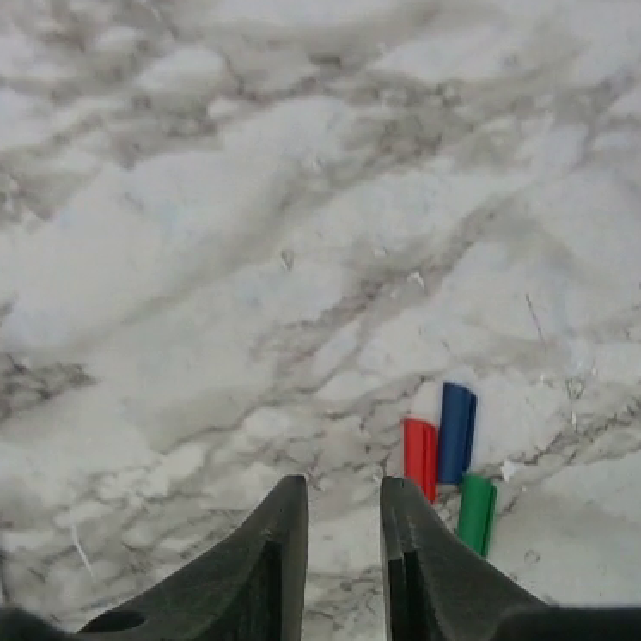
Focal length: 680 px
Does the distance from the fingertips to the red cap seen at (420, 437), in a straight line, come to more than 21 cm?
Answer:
No.
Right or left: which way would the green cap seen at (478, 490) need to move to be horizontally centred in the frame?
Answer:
left
